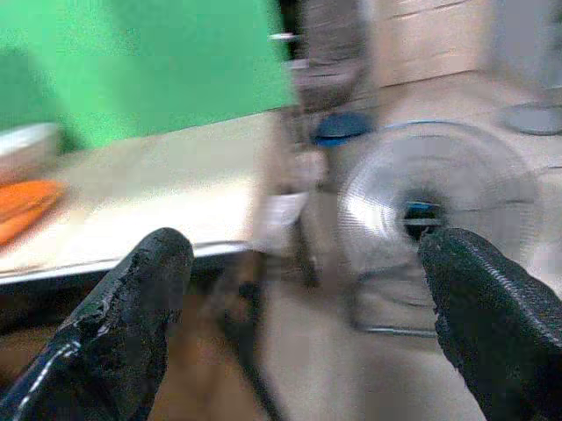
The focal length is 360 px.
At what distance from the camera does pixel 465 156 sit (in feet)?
2.569

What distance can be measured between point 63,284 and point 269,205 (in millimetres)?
239

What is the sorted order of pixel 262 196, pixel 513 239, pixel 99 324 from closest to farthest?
1. pixel 99 324
2. pixel 262 196
3. pixel 513 239

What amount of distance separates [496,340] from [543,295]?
1.2 centimetres

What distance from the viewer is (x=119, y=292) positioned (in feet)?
0.221

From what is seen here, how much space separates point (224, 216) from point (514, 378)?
1.036 ft

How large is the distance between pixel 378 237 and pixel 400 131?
26.0cm

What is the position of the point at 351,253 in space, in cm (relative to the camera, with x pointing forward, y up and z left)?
(95.7, -12.6, -19.0)

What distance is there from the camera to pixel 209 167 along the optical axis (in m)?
0.479

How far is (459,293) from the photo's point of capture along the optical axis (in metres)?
0.080

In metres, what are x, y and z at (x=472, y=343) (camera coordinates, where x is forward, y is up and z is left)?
(0.075, -0.029, -0.041)

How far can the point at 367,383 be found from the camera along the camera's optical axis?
863mm

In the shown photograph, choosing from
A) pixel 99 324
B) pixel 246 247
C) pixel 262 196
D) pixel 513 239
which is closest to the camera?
pixel 99 324

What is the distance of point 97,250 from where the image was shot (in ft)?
1.199

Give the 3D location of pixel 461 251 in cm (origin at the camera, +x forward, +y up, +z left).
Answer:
(8.1, -1.0, -4.1)

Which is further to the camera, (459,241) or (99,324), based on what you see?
(459,241)

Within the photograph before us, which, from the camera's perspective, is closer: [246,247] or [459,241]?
[459,241]

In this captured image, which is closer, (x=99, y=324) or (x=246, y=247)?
(x=99, y=324)

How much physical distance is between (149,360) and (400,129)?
0.865 metres

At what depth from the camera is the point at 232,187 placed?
415mm

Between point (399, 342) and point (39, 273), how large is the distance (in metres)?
0.845

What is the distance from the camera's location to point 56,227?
432 millimetres

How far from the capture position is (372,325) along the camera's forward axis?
0.980 metres
